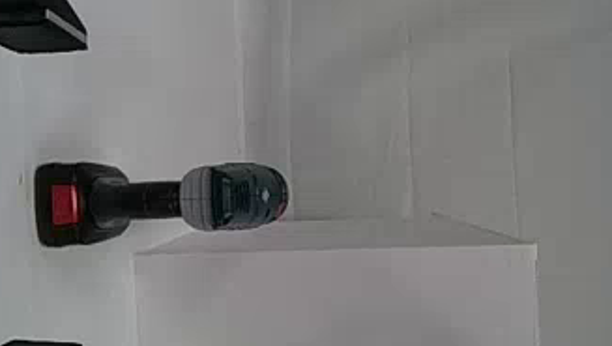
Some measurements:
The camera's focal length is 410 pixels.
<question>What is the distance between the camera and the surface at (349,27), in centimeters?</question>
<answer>99.6 centimeters.</answer>
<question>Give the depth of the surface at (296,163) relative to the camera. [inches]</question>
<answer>39.2 inches.</answer>
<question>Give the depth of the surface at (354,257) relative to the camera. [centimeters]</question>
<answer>40.4 centimeters.</answer>
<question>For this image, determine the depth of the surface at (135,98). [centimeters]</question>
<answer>45.4 centimeters.</answer>
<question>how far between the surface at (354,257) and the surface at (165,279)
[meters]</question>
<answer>0.199 meters.</answer>
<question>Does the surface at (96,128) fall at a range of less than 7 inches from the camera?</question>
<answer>No.</answer>
